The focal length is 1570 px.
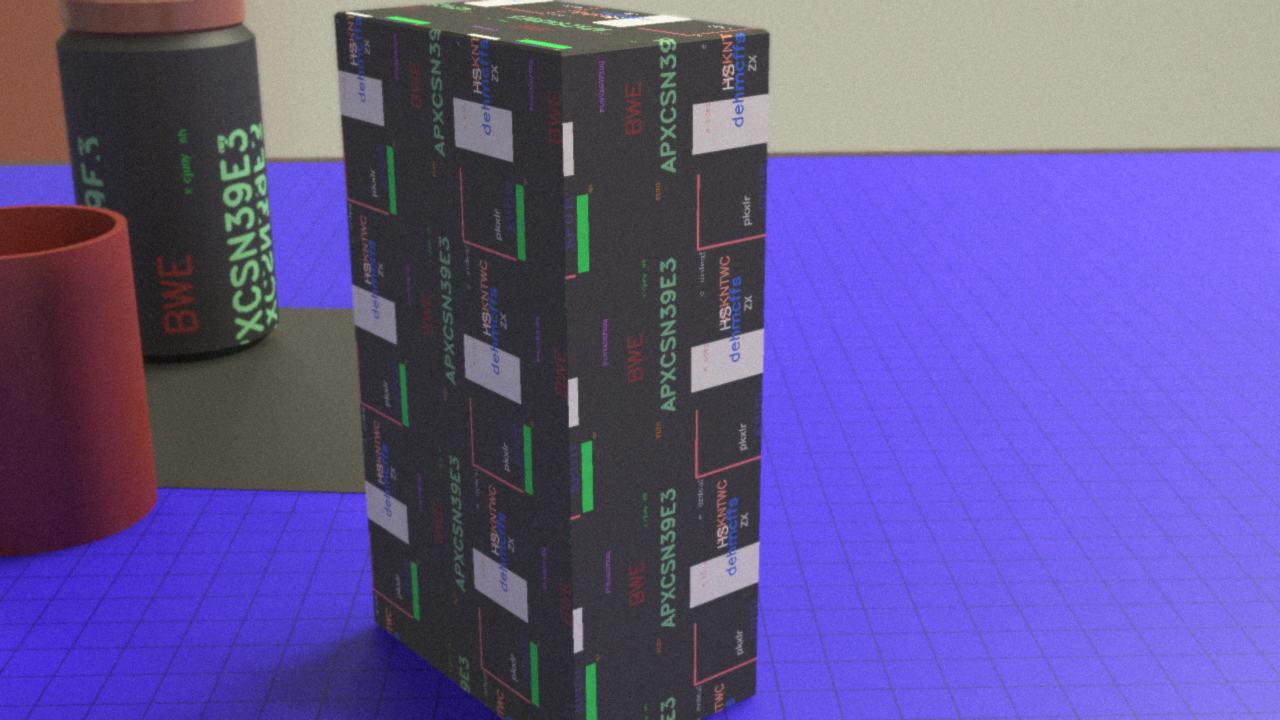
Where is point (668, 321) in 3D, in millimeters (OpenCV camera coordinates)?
(6, -9, 349)

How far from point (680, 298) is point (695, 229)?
16mm

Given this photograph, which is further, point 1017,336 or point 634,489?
point 1017,336

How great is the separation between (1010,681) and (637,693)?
10.3cm

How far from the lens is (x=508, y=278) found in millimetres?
345

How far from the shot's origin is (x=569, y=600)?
353mm

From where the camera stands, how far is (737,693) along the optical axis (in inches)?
15.55

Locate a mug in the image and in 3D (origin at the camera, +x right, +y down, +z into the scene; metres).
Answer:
[69, 381], at (-0.171, 0.006, 0.470)

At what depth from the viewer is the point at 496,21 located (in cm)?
36.2

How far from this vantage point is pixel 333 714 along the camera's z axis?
39.3cm

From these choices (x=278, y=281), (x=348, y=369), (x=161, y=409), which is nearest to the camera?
(x=161, y=409)

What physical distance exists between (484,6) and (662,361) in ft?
0.353

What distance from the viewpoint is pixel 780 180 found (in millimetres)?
979

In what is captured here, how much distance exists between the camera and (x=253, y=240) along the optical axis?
65.0cm

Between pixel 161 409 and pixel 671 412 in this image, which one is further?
pixel 161 409

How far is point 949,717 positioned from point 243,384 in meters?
0.341

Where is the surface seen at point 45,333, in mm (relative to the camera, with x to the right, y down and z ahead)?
(-175, -8, 462)

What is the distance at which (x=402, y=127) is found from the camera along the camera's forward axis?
36.8 cm
